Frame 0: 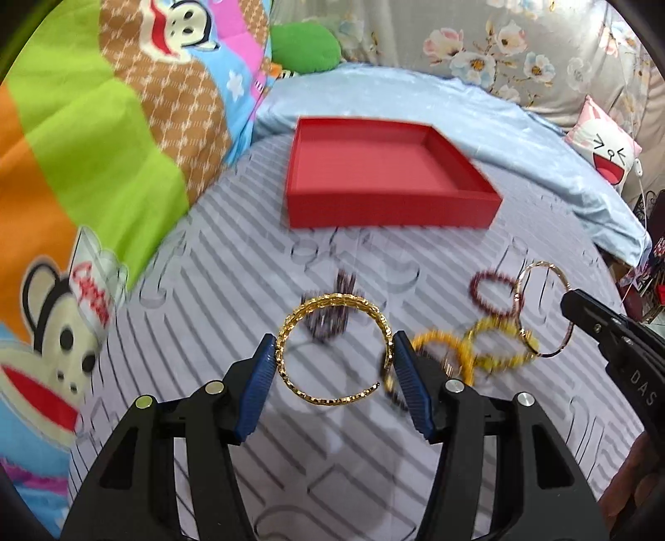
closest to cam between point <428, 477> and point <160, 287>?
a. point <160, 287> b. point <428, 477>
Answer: b. point <428, 477>
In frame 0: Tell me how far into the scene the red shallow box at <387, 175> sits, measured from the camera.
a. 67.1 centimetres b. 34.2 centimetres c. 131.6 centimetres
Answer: b. 34.2 centimetres
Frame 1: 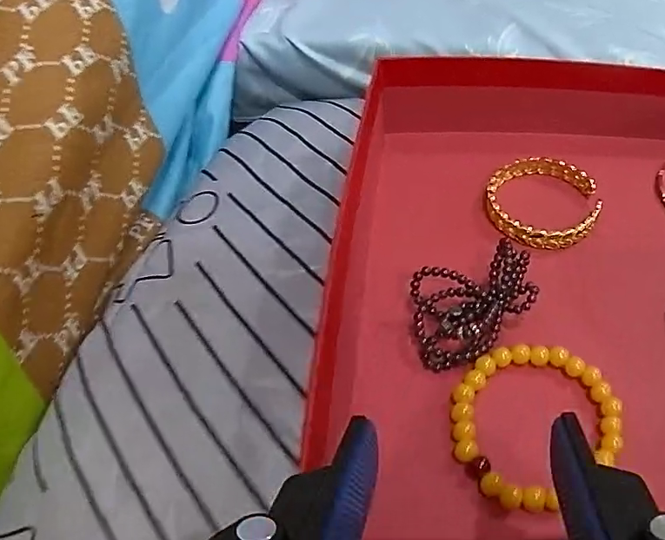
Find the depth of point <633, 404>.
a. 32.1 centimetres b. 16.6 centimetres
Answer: b. 16.6 centimetres
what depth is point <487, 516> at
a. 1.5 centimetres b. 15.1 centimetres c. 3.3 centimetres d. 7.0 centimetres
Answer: b. 15.1 centimetres
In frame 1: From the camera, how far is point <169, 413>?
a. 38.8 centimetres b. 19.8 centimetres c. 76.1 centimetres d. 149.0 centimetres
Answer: b. 19.8 centimetres
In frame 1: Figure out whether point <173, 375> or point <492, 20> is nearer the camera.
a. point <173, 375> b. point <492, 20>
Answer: a. point <173, 375>
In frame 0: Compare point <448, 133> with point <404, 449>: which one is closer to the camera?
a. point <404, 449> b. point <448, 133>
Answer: a. point <404, 449>
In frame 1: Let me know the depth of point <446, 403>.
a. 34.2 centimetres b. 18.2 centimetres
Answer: b. 18.2 centimetres
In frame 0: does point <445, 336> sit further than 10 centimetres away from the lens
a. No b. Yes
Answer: b. Yes
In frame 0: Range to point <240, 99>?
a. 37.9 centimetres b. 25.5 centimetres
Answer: a. 37.9 centimetres
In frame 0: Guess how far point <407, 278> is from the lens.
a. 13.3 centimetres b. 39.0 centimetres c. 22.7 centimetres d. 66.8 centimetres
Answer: c. 22.7 centimetres
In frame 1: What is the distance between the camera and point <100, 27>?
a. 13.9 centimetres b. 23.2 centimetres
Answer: b. 23.2 centimetres
